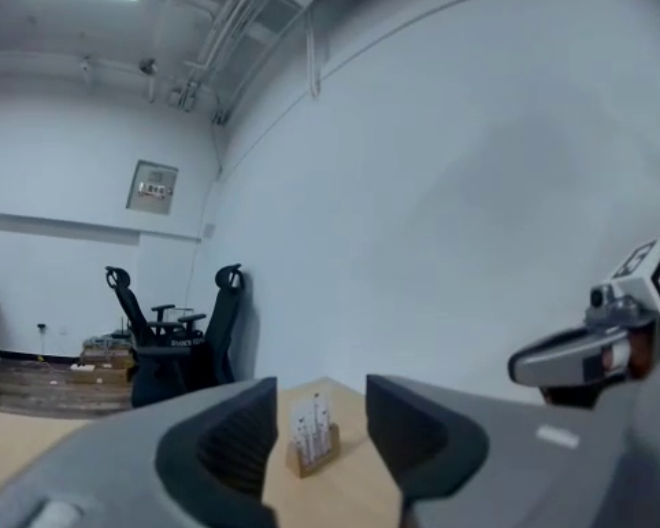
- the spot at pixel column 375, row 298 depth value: 0.582m.
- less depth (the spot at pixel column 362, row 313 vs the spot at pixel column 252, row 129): The spot at pixel column 362, row 313.
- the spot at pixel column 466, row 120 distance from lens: 0.439m.
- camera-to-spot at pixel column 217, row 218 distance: 1.901m.
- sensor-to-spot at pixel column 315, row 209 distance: 0.825m.
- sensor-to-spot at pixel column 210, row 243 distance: 1.961m.
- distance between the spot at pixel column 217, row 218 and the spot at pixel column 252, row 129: 0.926m.
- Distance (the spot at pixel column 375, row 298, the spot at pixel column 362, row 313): 0.067m.
